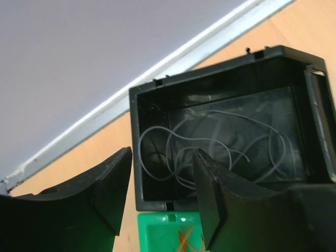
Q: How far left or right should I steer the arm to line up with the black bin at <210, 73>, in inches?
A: 1.6 inches to the right
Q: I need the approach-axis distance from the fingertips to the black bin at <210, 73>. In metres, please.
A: ~0.066 metres
